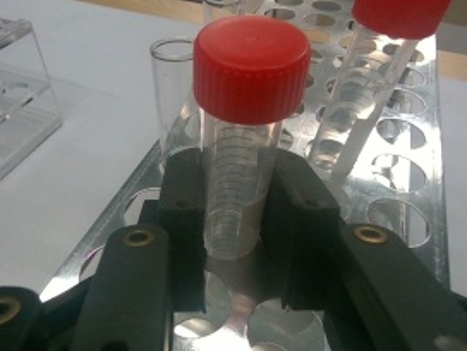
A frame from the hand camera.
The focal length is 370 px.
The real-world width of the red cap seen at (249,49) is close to 1.8 centimetres.
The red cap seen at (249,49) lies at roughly 5.7 centimetres from the camera.
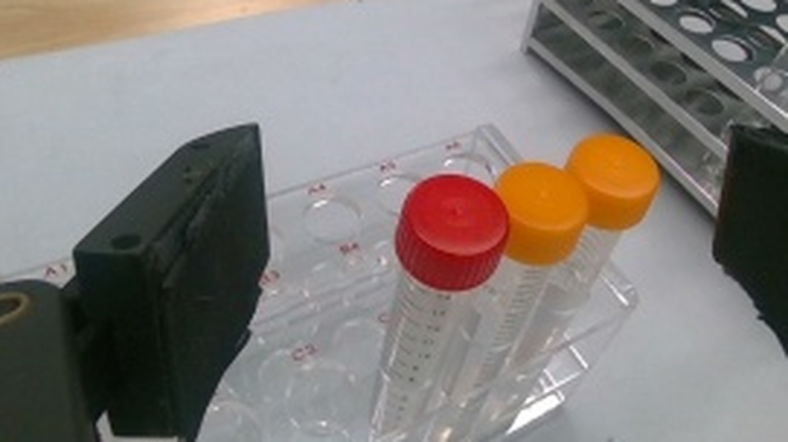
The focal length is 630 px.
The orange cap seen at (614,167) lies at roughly 14.1 centimetres from the camera.
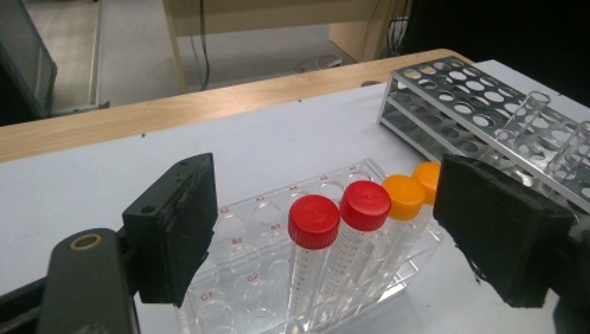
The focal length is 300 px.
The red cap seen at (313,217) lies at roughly 12.0 centimetres from the camera.
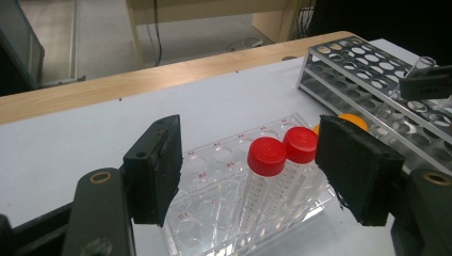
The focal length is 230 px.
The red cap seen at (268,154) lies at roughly 12.5 centimetres from the camera.
